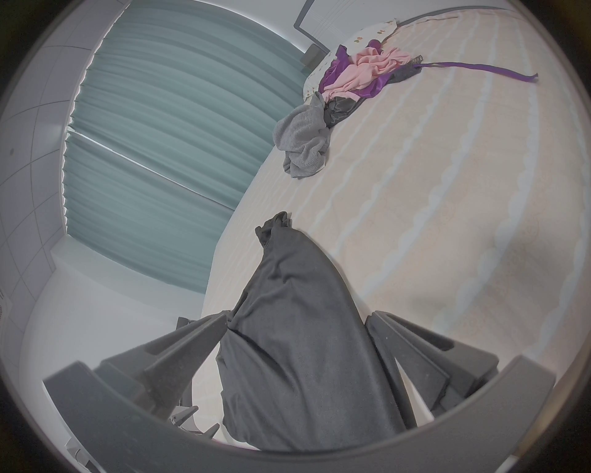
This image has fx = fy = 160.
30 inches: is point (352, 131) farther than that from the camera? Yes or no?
No
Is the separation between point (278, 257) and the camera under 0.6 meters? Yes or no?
Yes
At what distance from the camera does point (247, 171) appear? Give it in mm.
1492
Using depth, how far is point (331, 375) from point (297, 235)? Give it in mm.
211
